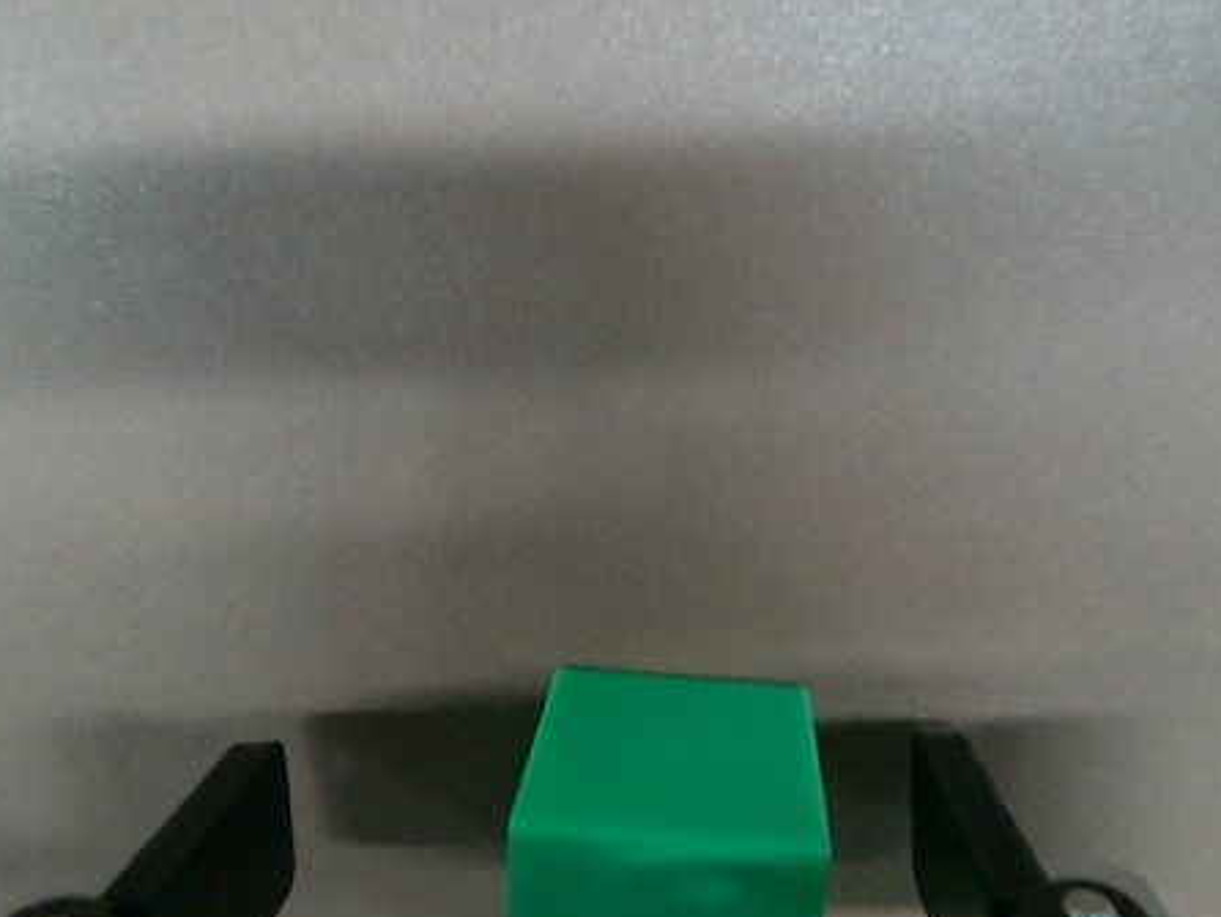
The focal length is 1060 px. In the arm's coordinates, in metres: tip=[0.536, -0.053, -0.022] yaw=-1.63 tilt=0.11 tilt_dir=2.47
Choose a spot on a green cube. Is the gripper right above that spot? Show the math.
Green cube: at (669, 830)
Where the gripper would land: (602, 756)
Error right in the picture ≈ 0.014 m
Error up in the picture ≈ 0.020 m (measured in the arm's xy plane; from this camera angle, the point appears below the landing spot)
Picture right, in the arm's axes = (cos(yaw), sin(yaw)) = (cos(-1.63), sin(-1.63)) = (-0.059, -0.998)
Picture up, in the arm's axes = (-sin(yaw), cos(yaw)) = (0.998, -0.059)
Move = error right × picture right + error up × picture up = 0.014 × (-0.059, -0.998) + 0.020 × (0.998, -0.059) = (0.019, -0.015) m
Target = tip + move = (0.536, -0.053) + (0.019, -0.015) = (0.555, -0.068) m
Length of the move = √(0.019² + (-0.015)²) = 0.024 m
Lined up (within 0.02 m)? 0.024 ≥ 0.02, so no
